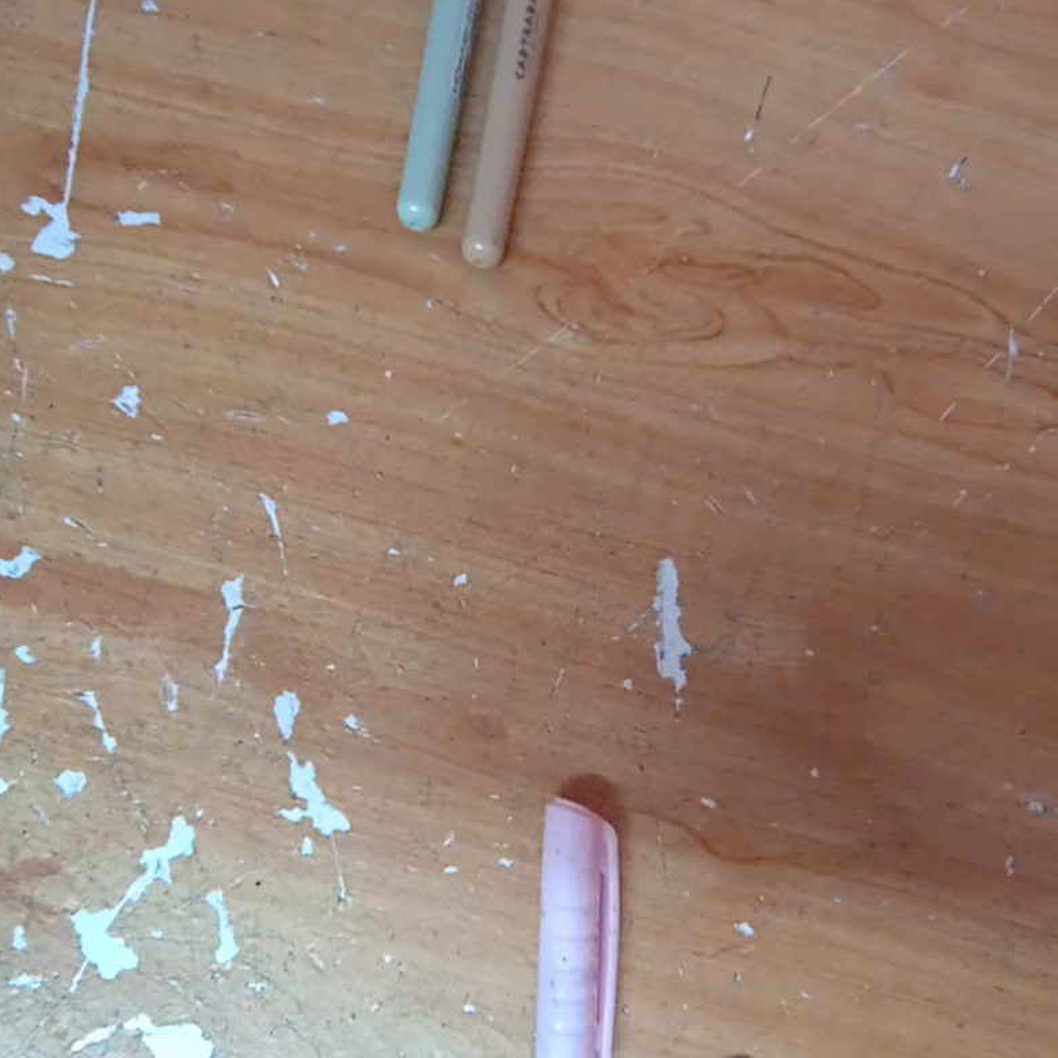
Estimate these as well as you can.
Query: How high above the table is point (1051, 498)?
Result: 0.0 cm
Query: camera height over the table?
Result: 21.2 cm
